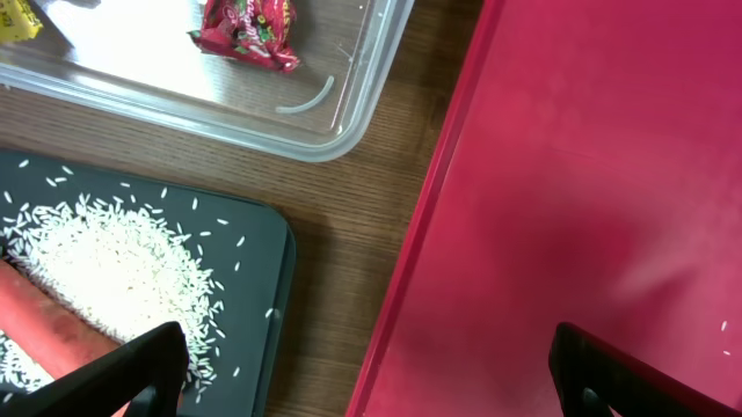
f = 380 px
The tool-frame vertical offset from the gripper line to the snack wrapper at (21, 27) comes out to seven centimetres up.
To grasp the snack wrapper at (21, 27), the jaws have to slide left.
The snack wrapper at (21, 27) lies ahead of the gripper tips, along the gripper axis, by fourteen centimetres.
